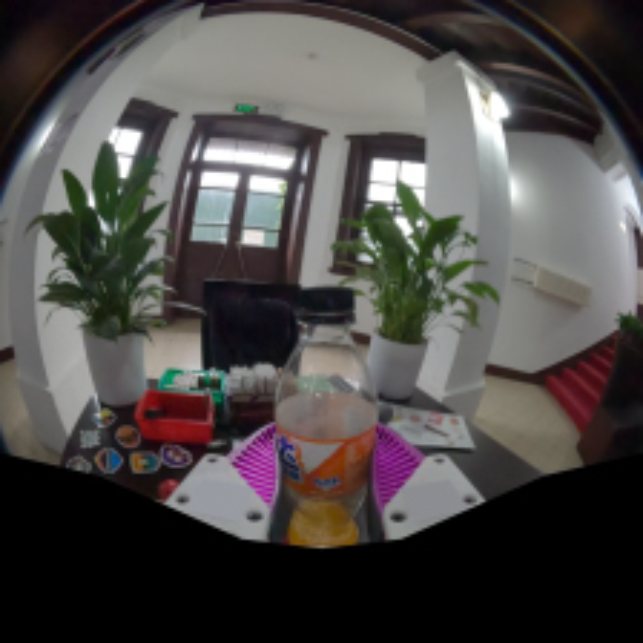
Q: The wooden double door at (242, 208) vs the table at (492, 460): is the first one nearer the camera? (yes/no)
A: No
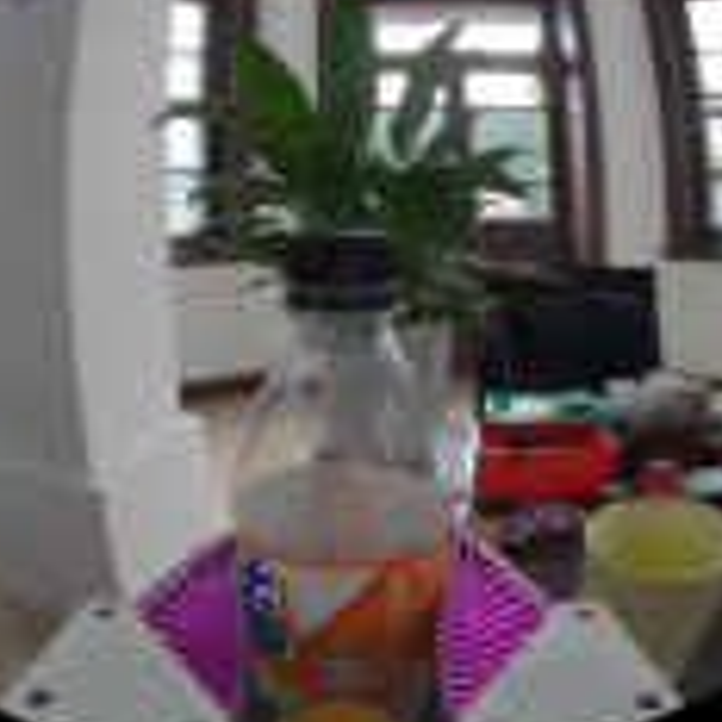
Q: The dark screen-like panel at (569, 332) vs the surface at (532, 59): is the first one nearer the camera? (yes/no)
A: Yes
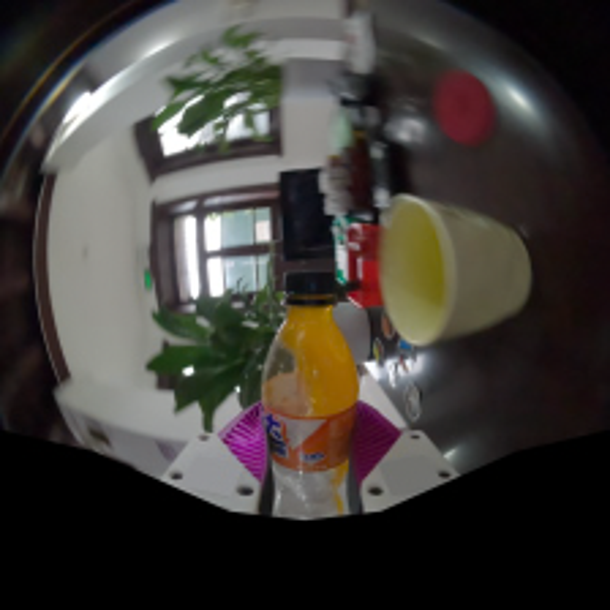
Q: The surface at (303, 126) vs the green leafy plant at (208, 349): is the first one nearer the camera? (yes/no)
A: No
